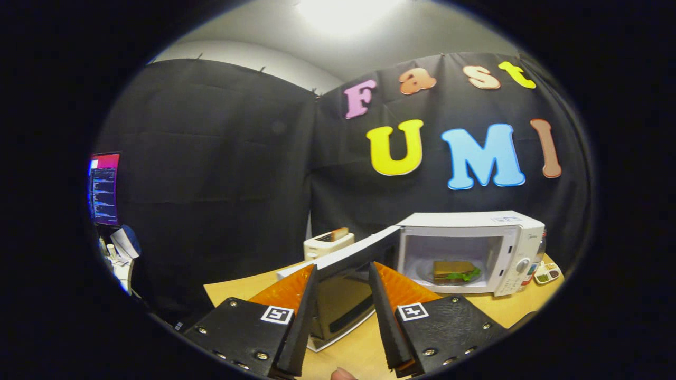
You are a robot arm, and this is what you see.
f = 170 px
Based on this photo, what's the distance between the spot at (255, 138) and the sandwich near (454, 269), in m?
1.144

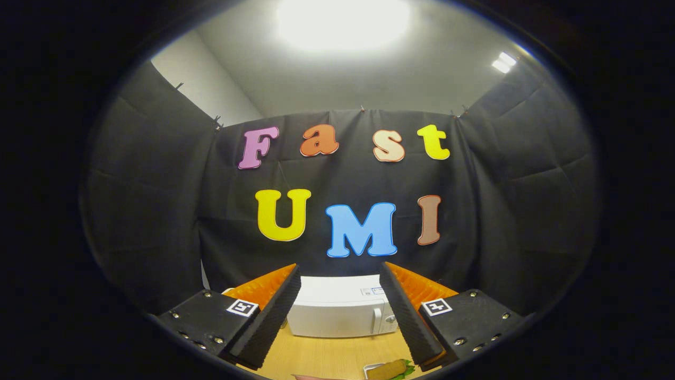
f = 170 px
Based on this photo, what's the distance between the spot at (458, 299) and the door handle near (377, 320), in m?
0.561

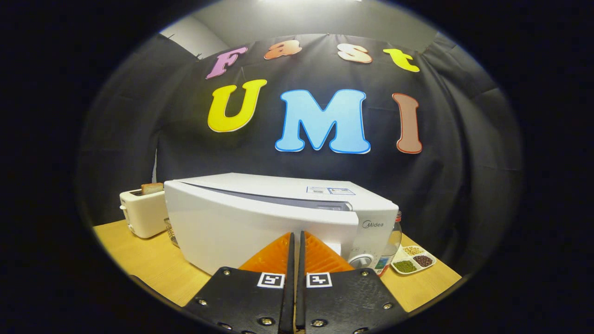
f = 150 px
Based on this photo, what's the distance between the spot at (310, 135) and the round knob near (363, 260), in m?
0.473

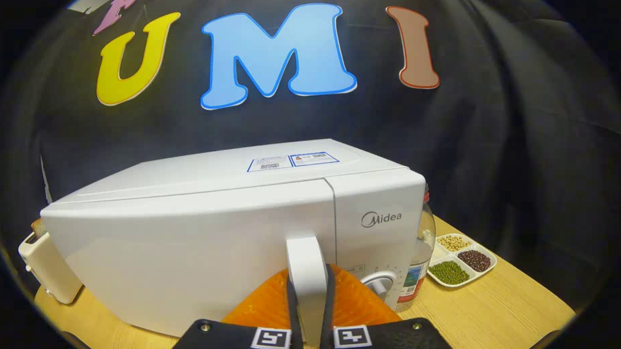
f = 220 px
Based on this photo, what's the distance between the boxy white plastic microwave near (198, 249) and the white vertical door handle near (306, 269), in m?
0.071

